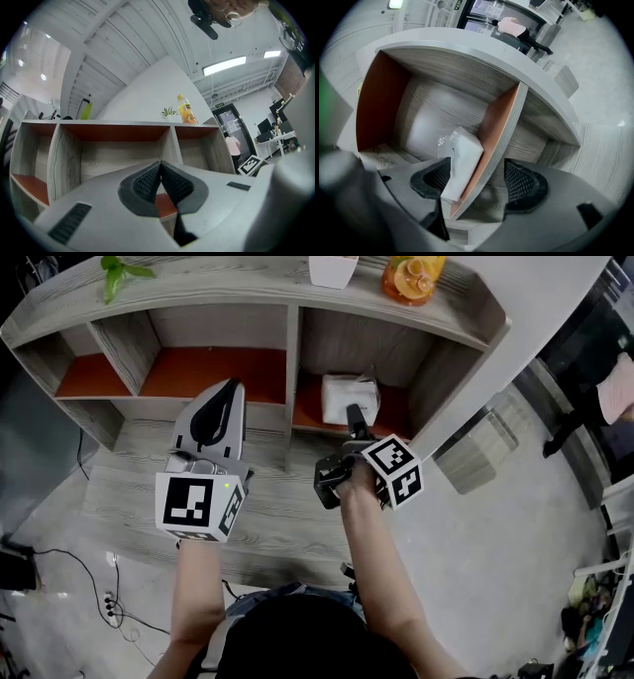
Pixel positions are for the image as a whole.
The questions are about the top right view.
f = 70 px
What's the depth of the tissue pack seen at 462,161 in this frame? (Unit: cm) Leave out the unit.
8.8

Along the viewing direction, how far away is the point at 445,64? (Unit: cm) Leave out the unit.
8.8

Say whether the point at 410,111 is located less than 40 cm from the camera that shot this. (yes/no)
Yes

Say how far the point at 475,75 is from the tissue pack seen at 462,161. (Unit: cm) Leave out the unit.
11.8

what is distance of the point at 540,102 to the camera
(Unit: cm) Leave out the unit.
8.2

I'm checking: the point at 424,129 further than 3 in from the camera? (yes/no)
Yes

